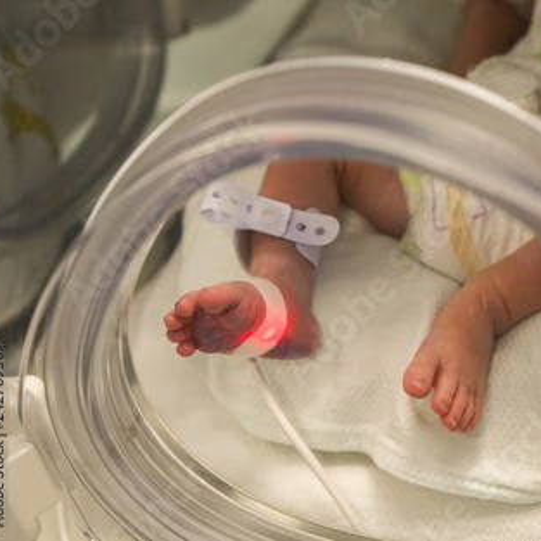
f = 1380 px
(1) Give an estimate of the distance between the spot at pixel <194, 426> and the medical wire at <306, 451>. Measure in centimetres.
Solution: approximately 5.6 cm
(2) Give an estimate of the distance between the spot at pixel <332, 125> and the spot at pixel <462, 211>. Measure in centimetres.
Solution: approximately 14.4 cm
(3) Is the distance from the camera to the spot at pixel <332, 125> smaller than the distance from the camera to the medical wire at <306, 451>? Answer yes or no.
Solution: yes
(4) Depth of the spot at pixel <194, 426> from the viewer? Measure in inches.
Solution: approximately 24.5 in
